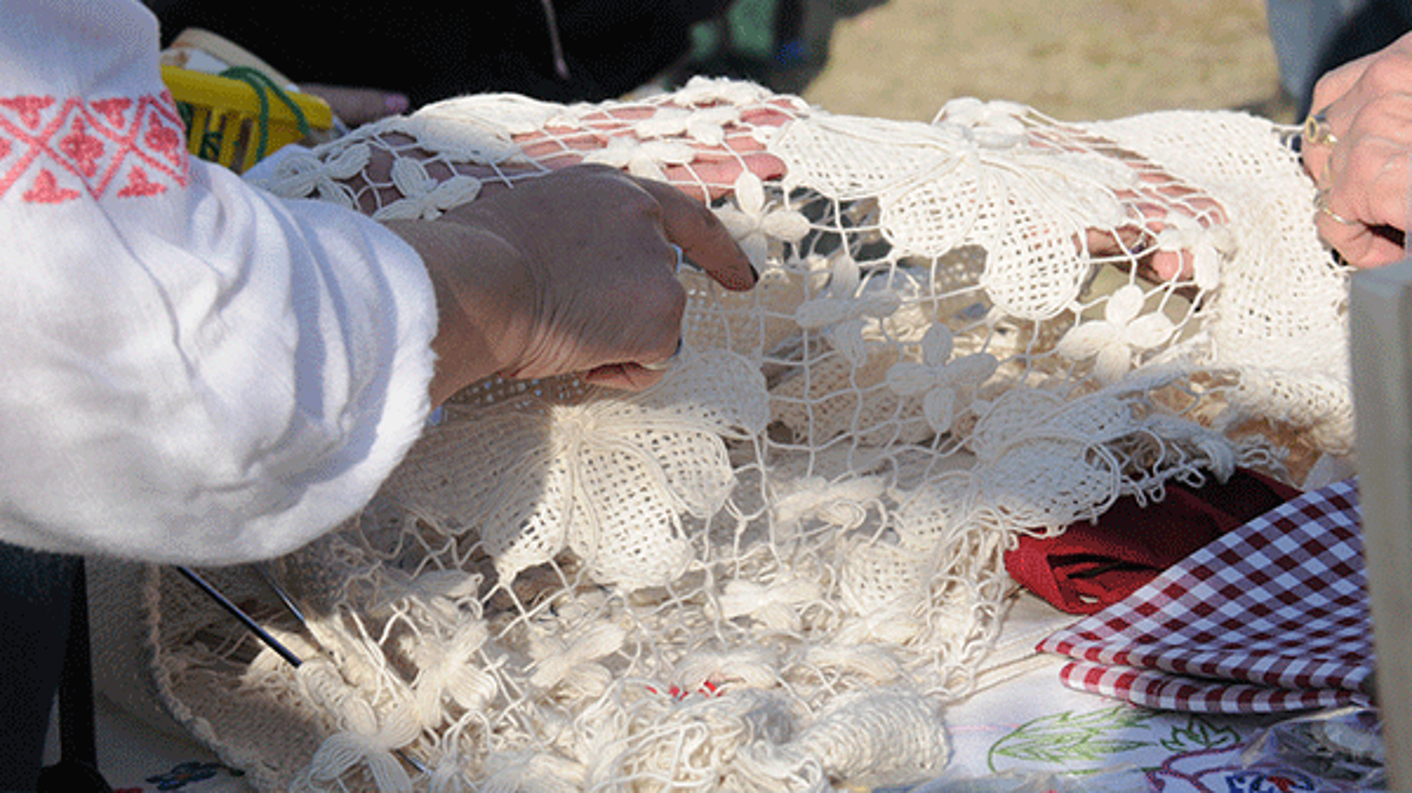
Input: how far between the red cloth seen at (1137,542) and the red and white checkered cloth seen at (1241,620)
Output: 3.2in
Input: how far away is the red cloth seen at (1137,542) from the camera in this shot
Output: 39.3in
